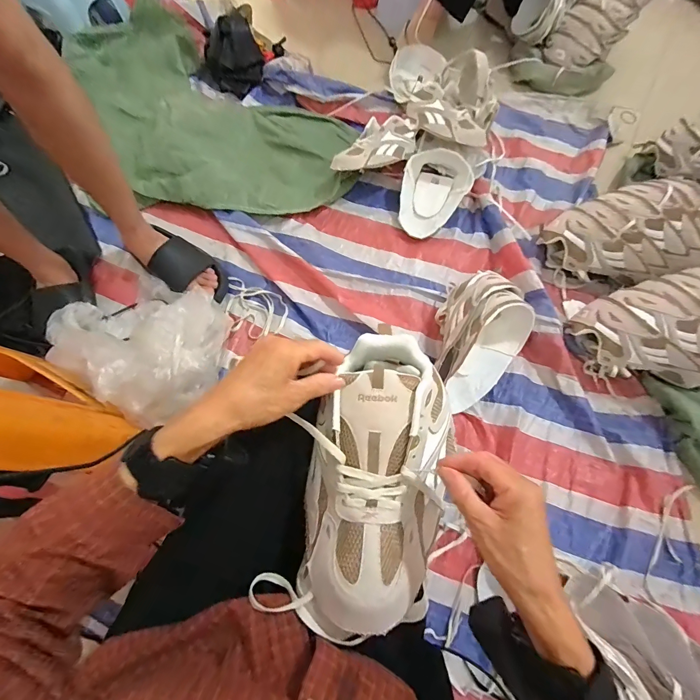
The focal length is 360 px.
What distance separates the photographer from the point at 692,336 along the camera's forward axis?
0.661 m

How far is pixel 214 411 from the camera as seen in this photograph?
0.887 ft

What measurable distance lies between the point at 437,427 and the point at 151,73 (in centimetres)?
125.9

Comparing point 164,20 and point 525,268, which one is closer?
point 525,268

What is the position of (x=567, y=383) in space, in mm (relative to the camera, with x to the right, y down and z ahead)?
(453, 70, 753)

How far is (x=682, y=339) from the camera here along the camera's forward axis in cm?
67.3

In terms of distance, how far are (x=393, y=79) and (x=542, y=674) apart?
1308mm

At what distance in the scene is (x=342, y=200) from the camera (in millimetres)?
939

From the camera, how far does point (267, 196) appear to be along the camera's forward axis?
91.7cm

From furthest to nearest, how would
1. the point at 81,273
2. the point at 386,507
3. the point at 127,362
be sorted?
the point at 81,273, the point at 127,362, the point at 386,507

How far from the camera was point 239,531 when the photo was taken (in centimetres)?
36.8

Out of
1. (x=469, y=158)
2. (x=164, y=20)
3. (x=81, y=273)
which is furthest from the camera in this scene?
(x=164, y=20)

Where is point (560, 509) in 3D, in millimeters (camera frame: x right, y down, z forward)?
(405, 307, 696)

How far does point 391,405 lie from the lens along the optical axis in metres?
0.350

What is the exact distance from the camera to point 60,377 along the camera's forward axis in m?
0.661

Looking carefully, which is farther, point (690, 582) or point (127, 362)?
point (690, 582)

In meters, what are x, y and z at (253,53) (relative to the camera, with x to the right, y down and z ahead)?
(-0.278, -0.854, 1.043)

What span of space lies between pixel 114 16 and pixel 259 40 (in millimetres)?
453

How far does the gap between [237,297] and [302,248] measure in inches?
7.76

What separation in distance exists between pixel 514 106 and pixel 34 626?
4.567 ft

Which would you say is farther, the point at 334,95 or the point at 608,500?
the point at 334,95

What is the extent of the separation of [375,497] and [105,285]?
33.01 inches

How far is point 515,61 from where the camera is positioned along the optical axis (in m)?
1.106
